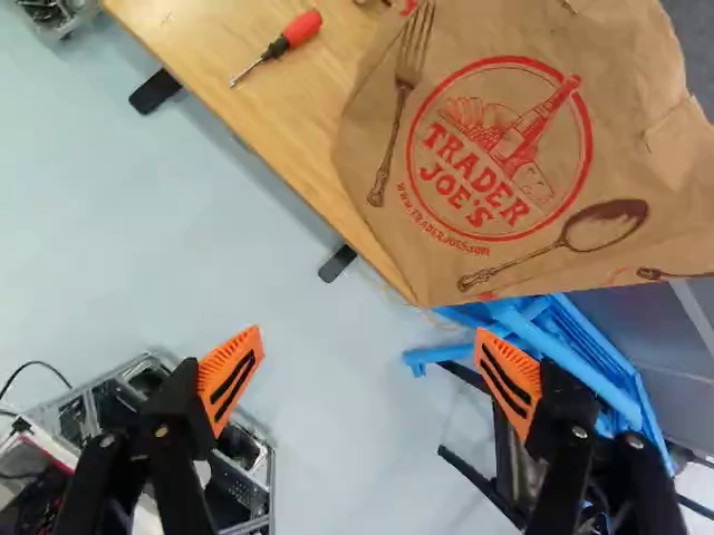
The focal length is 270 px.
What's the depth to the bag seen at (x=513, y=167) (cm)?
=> Close to 26.5 cm.
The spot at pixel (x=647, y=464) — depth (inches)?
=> About 3.6 in.
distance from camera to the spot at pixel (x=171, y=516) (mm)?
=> Close to 78 mm.
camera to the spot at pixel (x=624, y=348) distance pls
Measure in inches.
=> 46.3 in or so.
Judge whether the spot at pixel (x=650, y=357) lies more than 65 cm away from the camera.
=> Yep
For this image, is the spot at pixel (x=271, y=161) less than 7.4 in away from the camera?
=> Nope
